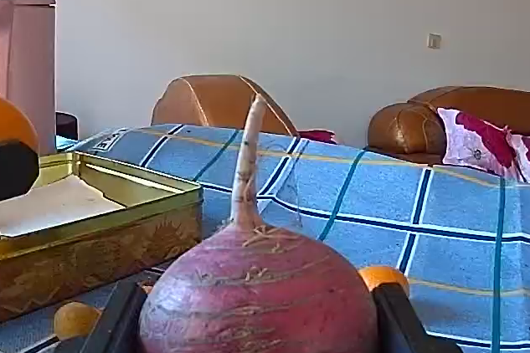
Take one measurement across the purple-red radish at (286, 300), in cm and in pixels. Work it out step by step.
Physical size ~ 4.3 cm
Edges: (191, 249), (376, 350)
Apparent size = sqrt((376 - 191)**2 + (350 - 249)**2) = 211 px
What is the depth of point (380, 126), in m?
2.813
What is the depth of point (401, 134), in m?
2.651
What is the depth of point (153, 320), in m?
0.097
